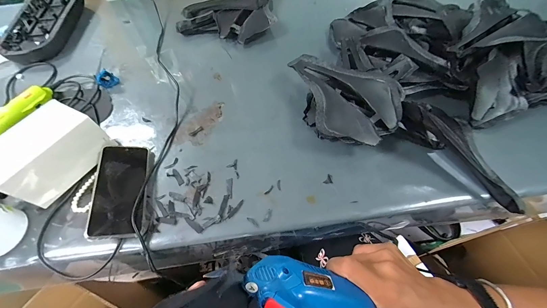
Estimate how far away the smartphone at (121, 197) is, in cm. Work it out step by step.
Edges: (129, 146), (109, 237)
Real span across the line of sight ~ 16.0 cm
Apparent span = sqrt((129 - 109)**2 + (237 - 146)**2) = 93 px
Focal length ~ 250 px
Depth = focal length * real span / apparent span = 250 * 16.0 / 93 = 43.0 cm
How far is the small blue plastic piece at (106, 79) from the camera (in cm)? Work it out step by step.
Edges: (99, 71), (117, 85)
Real span across the line of sight ~ 5.1 cm
Apparent span = sqrt((117 - 99)**2 + (85 - 71)**2) = 23 px
Depth = focal length * real span / apparent span = 250 * 5.1 / 23 = 55.4 cm
